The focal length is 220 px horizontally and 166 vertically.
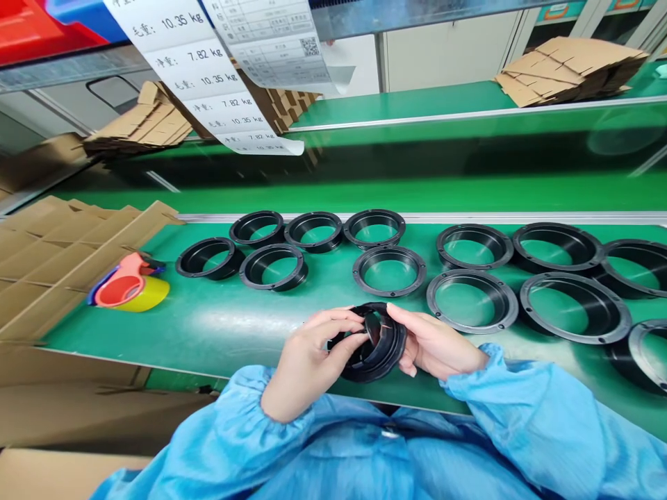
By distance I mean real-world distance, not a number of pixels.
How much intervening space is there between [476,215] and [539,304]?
26.8 cm

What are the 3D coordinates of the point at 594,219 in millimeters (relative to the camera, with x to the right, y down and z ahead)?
(504, -77, 359)

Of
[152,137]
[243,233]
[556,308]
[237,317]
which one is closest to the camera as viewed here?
[556,308]

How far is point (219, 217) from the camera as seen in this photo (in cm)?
67.5

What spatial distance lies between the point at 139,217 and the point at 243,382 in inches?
22.52

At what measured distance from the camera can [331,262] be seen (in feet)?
1.607

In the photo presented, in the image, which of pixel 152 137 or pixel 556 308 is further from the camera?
pixel 152 137

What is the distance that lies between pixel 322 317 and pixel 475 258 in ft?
1.035

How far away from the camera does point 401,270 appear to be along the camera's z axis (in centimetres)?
40.9

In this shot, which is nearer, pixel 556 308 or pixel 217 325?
pixel 556 308

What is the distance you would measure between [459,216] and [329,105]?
4.130 ft

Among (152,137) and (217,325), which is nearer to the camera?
(217,325)

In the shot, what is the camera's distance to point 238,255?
0.532m

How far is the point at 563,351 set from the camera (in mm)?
268

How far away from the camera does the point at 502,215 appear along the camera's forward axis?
1.463 feet

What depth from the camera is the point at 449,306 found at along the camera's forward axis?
338mm

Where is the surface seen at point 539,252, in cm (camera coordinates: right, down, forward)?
(36.9, 0.5, 34.9)

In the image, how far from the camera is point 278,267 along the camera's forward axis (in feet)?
1.601

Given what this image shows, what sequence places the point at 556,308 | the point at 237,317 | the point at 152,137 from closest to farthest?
1. the point at 556,308
2. the point at 237,317
3. the point at 152,137

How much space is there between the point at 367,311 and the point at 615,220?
1.734 feet

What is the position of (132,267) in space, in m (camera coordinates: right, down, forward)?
(-0.417, 0.047, 0.538)

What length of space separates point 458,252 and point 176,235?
0.712 metres

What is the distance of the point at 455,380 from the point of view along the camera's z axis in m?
0.208
